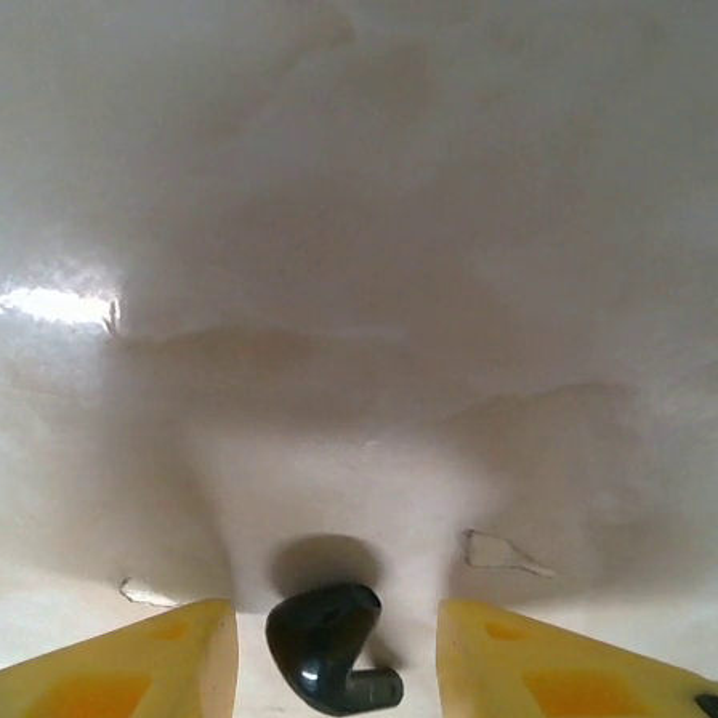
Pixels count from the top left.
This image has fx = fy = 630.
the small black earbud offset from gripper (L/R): left by 3 millimetres
